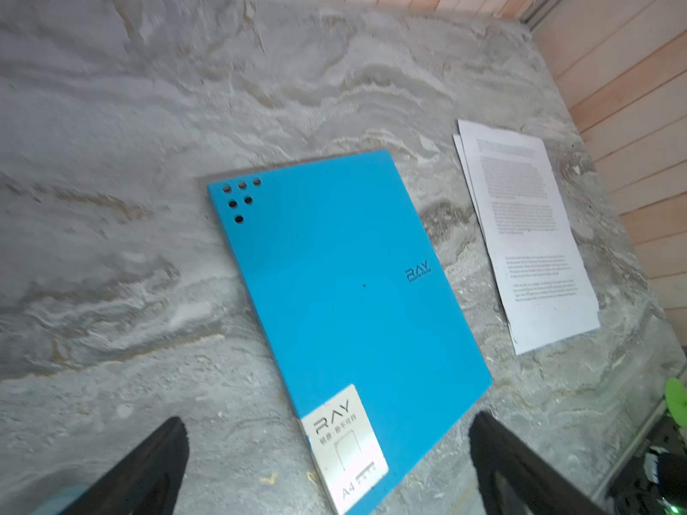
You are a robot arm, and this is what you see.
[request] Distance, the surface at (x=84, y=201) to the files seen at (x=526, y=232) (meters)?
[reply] Roughly 0.556 m
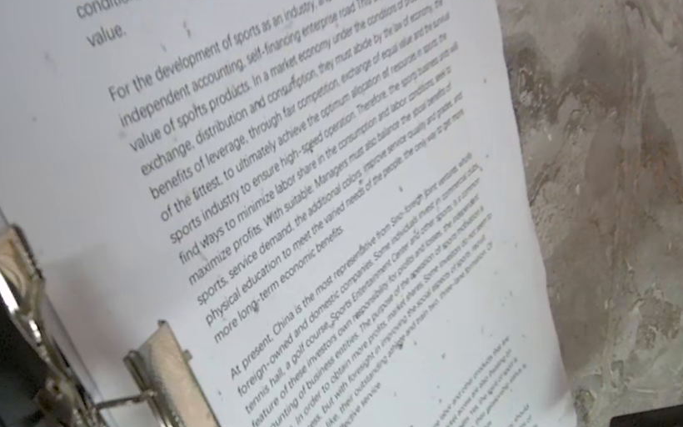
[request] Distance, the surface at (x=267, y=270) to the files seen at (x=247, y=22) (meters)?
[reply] Roughly 0.062 m
